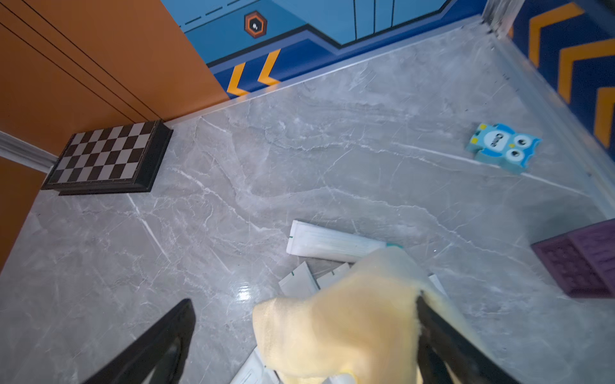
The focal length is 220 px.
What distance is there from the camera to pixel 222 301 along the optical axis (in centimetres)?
33.6

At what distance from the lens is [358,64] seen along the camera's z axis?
45.5 cm

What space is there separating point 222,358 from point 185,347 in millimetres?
277

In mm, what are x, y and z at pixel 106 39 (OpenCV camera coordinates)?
(-377, -268, 418)

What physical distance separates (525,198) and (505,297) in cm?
12.2

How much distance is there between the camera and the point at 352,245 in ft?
0.976

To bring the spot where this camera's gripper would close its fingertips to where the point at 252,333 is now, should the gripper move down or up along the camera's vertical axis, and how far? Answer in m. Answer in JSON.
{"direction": "down", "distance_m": 0.143}

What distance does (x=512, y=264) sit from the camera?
0.837ft

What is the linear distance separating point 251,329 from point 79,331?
340mm

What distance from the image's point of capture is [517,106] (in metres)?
0.327

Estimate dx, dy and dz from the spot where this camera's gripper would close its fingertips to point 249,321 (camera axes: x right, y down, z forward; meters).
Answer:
(-0.076, 0.131, 0.218)

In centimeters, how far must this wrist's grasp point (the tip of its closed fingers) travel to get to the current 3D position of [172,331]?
5.1

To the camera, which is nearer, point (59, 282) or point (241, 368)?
point (241, 368)

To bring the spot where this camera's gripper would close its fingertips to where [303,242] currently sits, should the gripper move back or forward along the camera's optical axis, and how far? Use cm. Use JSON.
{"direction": "forward", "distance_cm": 23.1}

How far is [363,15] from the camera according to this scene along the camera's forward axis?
42.8 centimetres

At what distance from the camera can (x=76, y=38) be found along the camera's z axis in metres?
0.409

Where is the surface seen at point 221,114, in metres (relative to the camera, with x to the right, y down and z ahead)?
(-0.190, -0.163, 0.516)

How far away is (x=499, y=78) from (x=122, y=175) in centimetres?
73.8

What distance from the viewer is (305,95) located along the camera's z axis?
46.2cm

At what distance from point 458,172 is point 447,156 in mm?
29

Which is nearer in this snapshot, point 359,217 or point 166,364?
point 166,364

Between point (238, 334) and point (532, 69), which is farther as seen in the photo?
point (532, 69)

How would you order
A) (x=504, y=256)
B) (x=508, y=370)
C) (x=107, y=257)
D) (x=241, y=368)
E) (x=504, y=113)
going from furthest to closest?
(x=107, y=257)
(x=504, y=113)
(x=241, y=368)
(x=504, y=256)
(x=508, y=370)

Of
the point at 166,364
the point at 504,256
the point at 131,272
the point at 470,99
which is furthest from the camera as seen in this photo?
the point at 131,272

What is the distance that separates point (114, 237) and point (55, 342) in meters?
0.185

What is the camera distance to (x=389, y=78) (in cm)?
41.6

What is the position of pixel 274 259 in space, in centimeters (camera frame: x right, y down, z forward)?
(-4.1, 10.6, 33.9)
